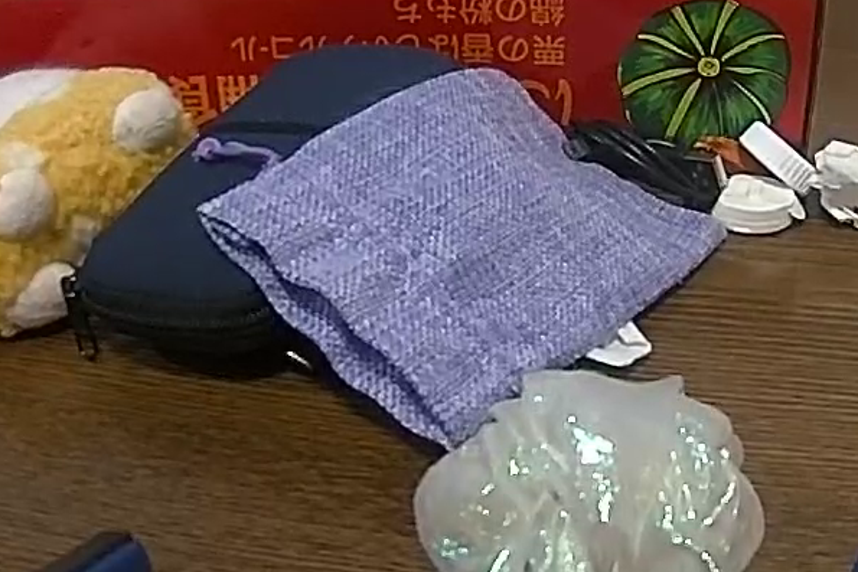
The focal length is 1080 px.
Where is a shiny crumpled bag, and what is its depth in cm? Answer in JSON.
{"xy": [591, 548], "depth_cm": 16.9}
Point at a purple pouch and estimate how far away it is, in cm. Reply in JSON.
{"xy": [462, 245], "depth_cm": 27.6}
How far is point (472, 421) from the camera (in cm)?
24.4
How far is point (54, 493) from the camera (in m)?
0.244
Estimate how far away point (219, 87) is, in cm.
39.4
